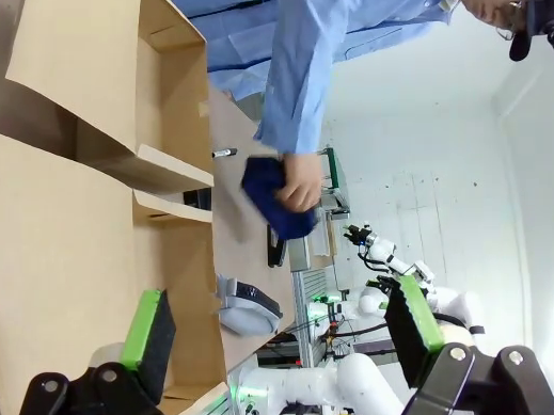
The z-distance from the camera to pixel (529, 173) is 297.4 cm.
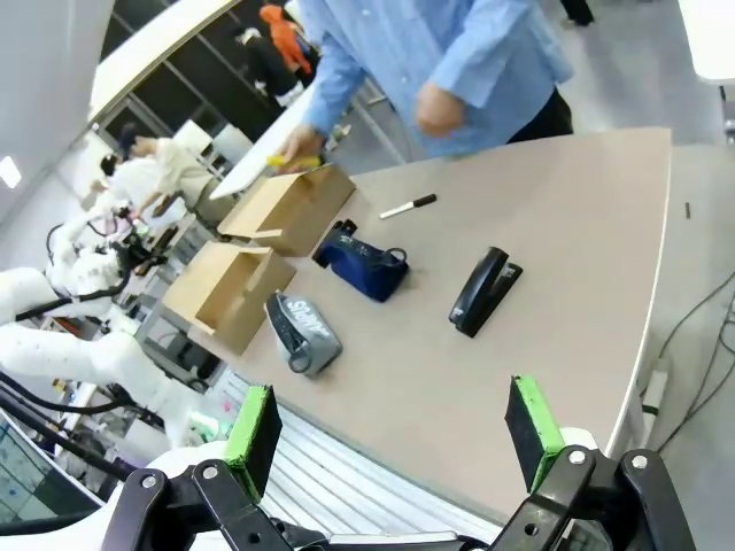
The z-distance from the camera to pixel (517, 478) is 37.5 cm.
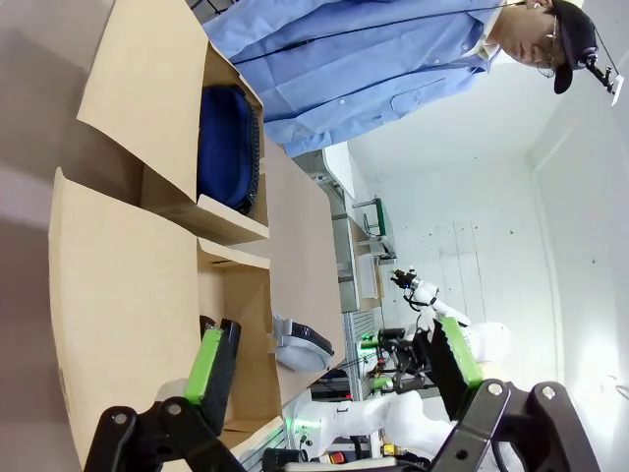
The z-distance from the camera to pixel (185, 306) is 30.3 cm.
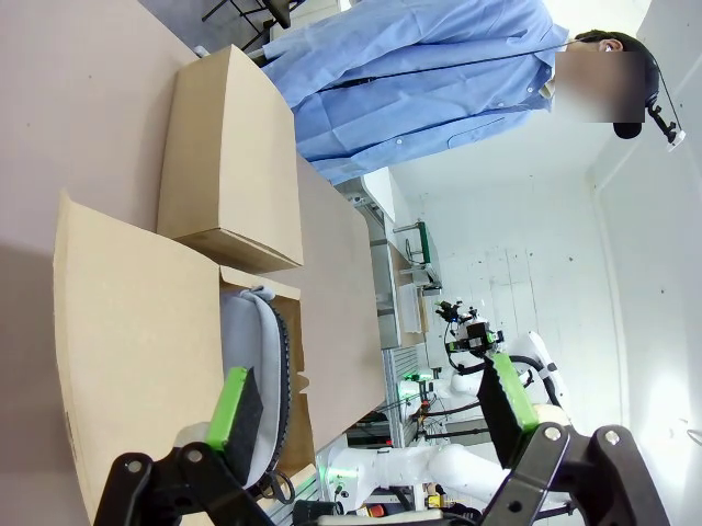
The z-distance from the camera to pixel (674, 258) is 224.7 cm.
